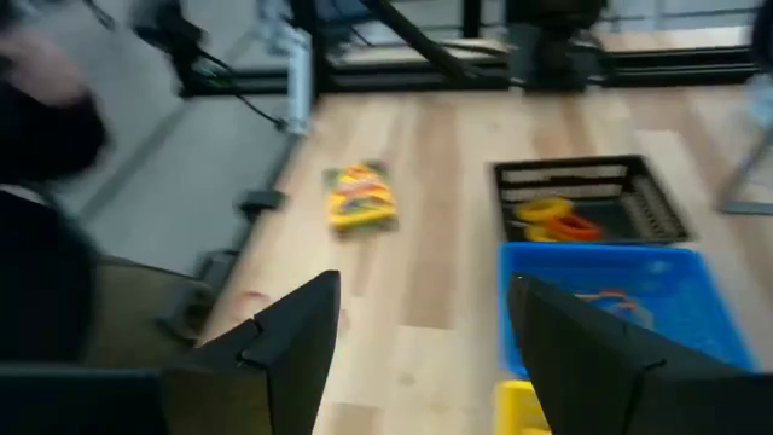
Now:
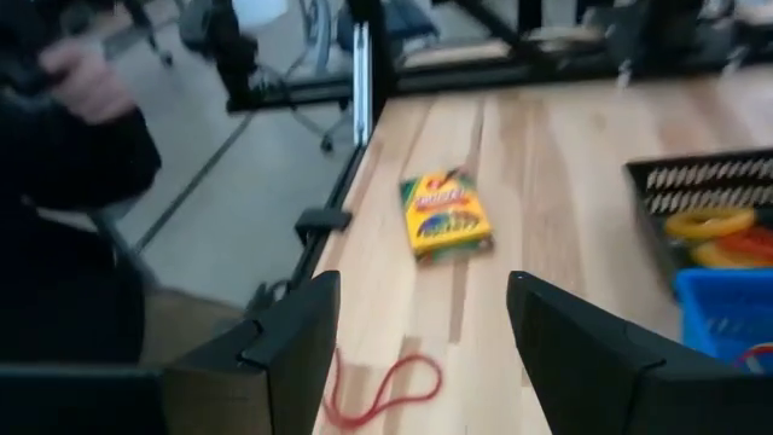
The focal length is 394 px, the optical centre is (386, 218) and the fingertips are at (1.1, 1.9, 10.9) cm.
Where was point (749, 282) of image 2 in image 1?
[556, 251]
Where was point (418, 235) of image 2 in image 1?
[340, 213]
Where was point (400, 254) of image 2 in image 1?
[324, 228]
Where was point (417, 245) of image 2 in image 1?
[338, 222]
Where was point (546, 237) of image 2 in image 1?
[436, 218]
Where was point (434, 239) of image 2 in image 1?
[352, 217]
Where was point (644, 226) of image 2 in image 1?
[498, 211]
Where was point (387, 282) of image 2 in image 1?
[312, 250]
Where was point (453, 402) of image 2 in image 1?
[356, 340]
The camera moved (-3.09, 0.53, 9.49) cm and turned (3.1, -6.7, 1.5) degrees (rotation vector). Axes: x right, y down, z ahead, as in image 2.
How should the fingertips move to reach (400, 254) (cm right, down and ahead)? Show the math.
Match in image 1: (324, 228)
Lens distortion: small
With the camera's turn undone = (324, 228) rotated by (-3.1, 6.7, -1.5) degrees = (371, 250)
Shift in x = 371 - 400 = -29 px
Pixels from centre = 371 - 386 = -15 px
Depth = (focal length * move right - pixels from centre * move ahead) / shift = (394 * (-3.09) - (-15) * 9.49) / (-29) = (-1217.46 - (-142.35)) / (-29) = -1075.11 / (-29) = 37.1 cm
Right of the camera = (x - centre x) * depth / focal length = (400 - 386) * 37.1 / 394 = 1.3 cm
Down from the camera = (y - centre y) * depth / focal length = (254 - 218) * 37.1 / 394 = 3.4 cm
From the fingertips = (right, down, depth) - fingertips = (1.3, 3.4, 37.1) - (1.1, 1.9, 10.9) = (0.2, 1.5, 26.2) cm
Would the fingertips close on that exact spot? no
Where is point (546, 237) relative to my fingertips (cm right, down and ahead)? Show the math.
Match in image 1: (436, 218)
Lens distortion: small
With the camera's turn undone = (436, 218) rotated by (-3.1, 6.7, -1.5) degrees = (484, 238)
Shift in x = 484 - 546 = -62 px
Pixels from centre = 484 - 386 = 98 px
Depth = (focal length * move right - pixels from centre * move ahead) / shift = (394 * (-3.09) - 98 * 9.49) / (-62) = (-1217.46 - 930.02) / (-62) = -2147.48 / (-62) = 34.6 cm
Right of the camera = (x - centre x) * depth / focal length = (546 - 386) * 34.6 / 394 = 14.1 cm
Down from the camera = (y - centre y) * depth / focal length = (237 - 218) * 34.6 / 394 = 1.7 cm
From the fingertips = (right, down, depth) - fingertips = (14.1, 1.7, 34.6) - (1.1, 1.9, 10.9) = (13.0, -0.2, 23.7) cm
Would the fingertips close on that exact spot? no
